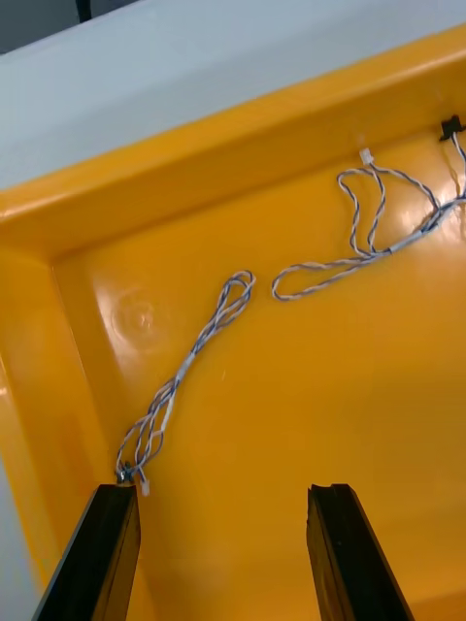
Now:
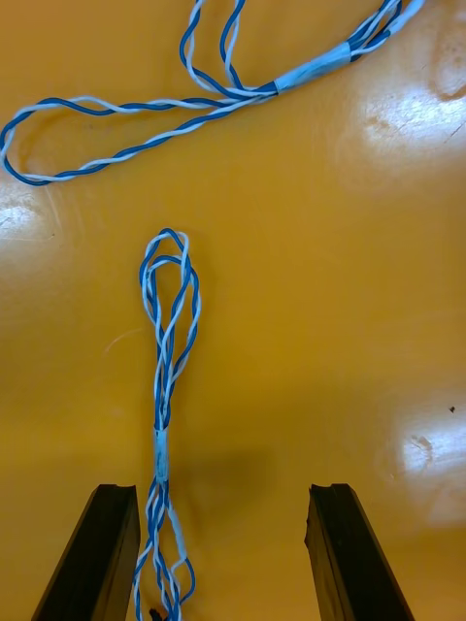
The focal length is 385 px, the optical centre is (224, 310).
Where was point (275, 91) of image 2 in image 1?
[390, 252]
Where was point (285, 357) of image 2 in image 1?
[410, 375]
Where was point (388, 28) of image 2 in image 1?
[437, 223]
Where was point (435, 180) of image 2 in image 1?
out of view
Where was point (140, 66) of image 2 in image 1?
[329, 247]
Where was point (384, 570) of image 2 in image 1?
on the gripper
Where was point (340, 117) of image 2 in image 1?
[421, 259]
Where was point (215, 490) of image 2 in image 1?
[378, 458]
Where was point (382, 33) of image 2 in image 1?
[434, 225]
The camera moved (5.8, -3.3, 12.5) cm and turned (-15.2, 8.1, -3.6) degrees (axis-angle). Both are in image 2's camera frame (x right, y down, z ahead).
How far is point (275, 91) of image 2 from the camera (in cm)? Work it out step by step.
Match in image 1: (390, 252)
Lens distortion: small
With the camera's turn undone = (390, 252) rotated by (15.2, -8.1, 3.6) degrees = (345, 156)
Shift in x = 345 - 275 = 70 px
Pixels from centre = 345 - 224 = 121 px
Depth = (focal length × move right - pixels from centre × move ahead) / shift = (385 × 5.8 - 121 × 12.5) / 70 = (2233 - 1512.5) / 70 = 720.5 / 70 = 10.3 cm
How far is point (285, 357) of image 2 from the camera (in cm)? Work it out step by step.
Match in image 1: (410, 375)
Lens distortion: small
With the camera's turn undone = (410, 375) rotated by (15.2, -8.1, 3.6) degrees = (344, 280)
Shift in y = 280 - 357 = -77 px
Pixels from centre = 280 - 310 = -30 px
Depth = (focal length × move down - pixels from centre × move ahead) / shift = (385 × (-3.3) - (-30) × 12.5) / (-77) = (-1270.5 - (-375)) / (-77) = -895.5 / (-77) = 11.6 cm
